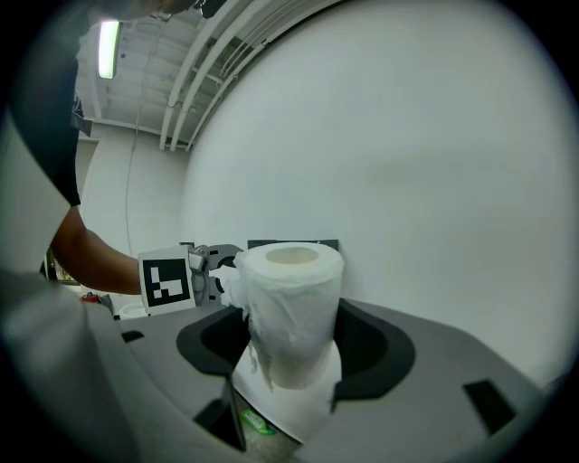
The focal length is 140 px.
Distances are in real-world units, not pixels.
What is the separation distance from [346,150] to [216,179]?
738mm

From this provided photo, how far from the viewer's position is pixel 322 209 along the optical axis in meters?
0.280

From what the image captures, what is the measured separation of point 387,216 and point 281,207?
0.806 ft

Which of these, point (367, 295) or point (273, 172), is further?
point (273, 172)

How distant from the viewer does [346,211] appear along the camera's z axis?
0.812ft

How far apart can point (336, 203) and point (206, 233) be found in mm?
787

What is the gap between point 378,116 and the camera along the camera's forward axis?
20.5cm

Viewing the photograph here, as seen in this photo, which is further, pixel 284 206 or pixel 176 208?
pixel 176 208

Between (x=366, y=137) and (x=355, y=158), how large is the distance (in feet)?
0.172

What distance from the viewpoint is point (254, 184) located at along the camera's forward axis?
1.482 feet

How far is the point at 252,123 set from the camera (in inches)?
20.55

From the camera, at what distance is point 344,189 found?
0.826 ft

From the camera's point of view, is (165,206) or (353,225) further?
(165,206)

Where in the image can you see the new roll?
(292, 299)

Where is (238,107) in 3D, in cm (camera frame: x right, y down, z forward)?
(-34.7, -80.8, 69.1)

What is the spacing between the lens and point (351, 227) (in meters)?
0.239

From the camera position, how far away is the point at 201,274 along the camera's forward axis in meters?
0.173

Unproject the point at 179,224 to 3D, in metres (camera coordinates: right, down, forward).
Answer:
(-1.593, -0.066, 1.642)
